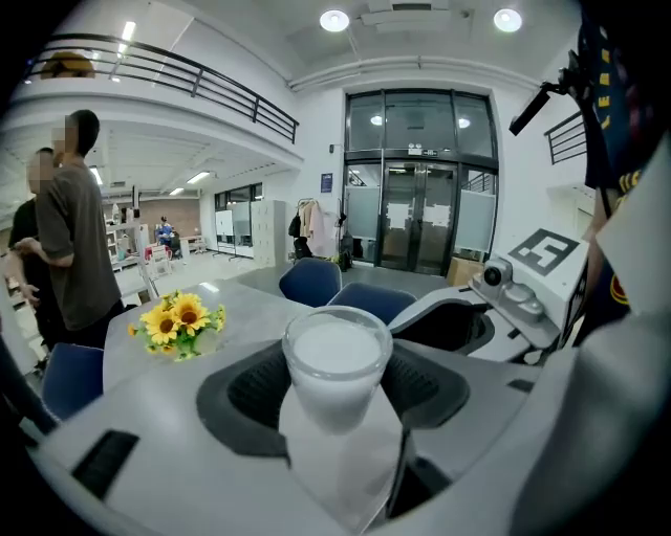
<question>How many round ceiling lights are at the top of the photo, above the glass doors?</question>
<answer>There are two round ceiling lights.</answer>
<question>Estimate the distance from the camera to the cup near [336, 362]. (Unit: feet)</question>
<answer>0.2</answer>
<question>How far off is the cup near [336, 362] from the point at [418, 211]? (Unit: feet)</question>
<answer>12.5</answer>
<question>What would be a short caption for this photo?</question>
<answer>Robot gripper's view of a bright indoor workspace</answer>
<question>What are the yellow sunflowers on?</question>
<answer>A grey table</answer>
